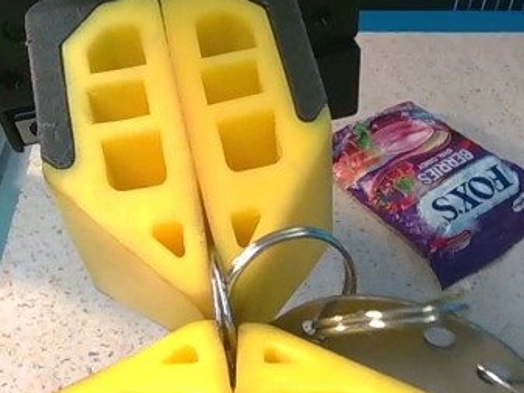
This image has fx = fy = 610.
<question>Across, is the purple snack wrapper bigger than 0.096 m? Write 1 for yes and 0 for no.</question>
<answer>1</answer>
